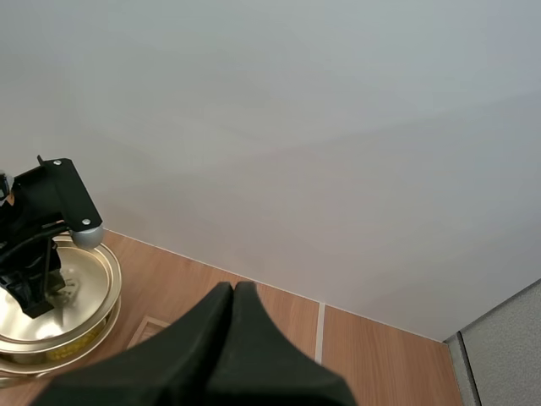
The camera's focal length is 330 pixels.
Please compare pixel (439, 78) and pixel (424, 184) and say which is nearer to the camera. Answer: pixel (439, 78)
Could you estimate how much farther pixel (65, 84) is from the camera than pixel (443, 56), in millimetres? Just the number. Answer: 113
How far does pixel (70, 216) lie from the point of view of this shot, in millimetres? Just the number. Answer: 319
How far from the camera would you say pixel (162, 23) is, in millimetres? Just the number. Answer: 354
How far would I have to move to get from pixel (91, 203) to pixel (162, 23) in a straight line, in millimetres? Just the number. Answer: 209
What's the depth to pixel (91, 203), in millimetres? Just the number. Answer: 336
